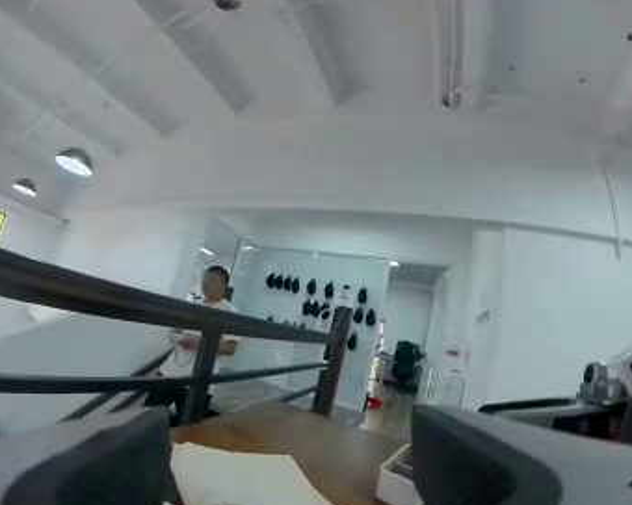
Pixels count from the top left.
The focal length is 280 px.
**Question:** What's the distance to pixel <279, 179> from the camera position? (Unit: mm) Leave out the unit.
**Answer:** 3075

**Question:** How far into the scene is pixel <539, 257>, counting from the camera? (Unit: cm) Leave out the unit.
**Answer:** 194.9

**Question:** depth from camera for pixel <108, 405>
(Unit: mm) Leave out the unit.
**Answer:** 1675

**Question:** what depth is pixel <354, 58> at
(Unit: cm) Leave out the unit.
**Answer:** 262.1

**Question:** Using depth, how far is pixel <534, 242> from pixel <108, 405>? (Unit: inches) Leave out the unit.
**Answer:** 144.3

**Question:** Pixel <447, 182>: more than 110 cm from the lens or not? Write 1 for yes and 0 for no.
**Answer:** 1

